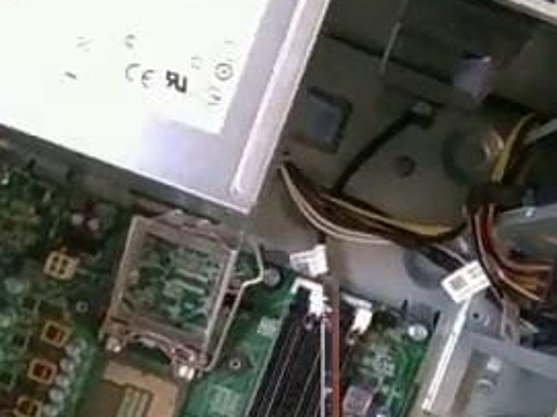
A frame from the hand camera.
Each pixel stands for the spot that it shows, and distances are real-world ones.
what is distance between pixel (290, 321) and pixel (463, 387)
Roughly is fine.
About 9cm apart.
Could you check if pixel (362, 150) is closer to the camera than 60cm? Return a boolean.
true
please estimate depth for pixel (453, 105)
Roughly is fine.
It's 39cm away.
